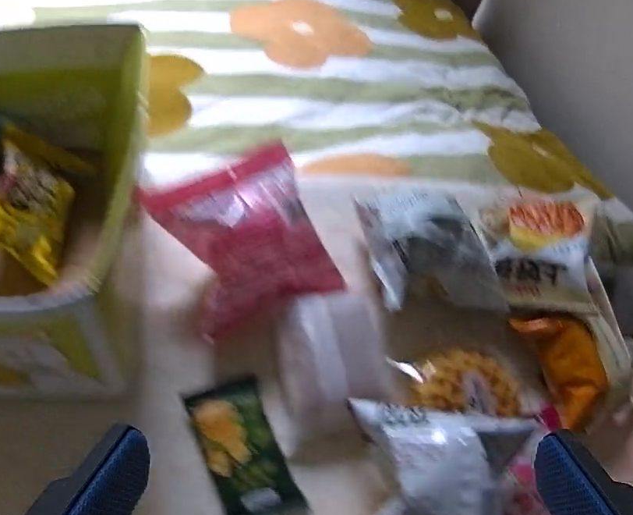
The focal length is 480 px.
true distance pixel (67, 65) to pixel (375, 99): 24.6 inches
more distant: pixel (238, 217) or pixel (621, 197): pixel (621, 197)
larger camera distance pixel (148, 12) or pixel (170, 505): pixel (148, 12)
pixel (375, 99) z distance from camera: 33.9 inches
